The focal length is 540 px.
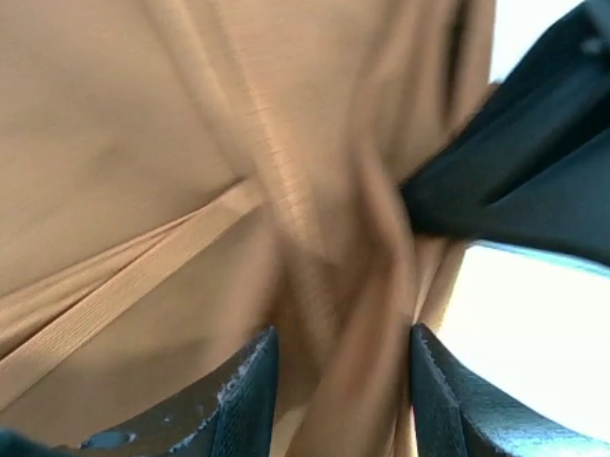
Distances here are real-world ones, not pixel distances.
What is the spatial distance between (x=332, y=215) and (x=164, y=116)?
55mm

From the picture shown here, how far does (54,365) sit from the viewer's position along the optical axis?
0.417 ft

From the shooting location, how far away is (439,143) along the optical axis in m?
0.19

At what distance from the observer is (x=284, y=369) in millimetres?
157

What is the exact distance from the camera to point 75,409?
12.8 centimetres

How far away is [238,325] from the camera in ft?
0.49

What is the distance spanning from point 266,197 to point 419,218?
48mm

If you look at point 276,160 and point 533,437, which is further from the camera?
point 276,160

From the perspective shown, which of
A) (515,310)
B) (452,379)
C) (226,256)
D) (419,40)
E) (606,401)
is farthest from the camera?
(606,401)

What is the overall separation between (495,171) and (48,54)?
0.11 m

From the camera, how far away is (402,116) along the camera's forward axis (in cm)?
18.1

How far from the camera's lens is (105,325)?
0.13 metres

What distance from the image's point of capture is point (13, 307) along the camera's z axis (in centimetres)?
12.4

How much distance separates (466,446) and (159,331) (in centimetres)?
9.0

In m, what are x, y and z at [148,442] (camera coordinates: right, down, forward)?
(-0.022, 0.030, 0.075)

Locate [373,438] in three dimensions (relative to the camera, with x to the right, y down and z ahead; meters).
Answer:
(0.018, 0.056, 0.140)

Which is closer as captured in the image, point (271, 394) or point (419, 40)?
point (271, 394)
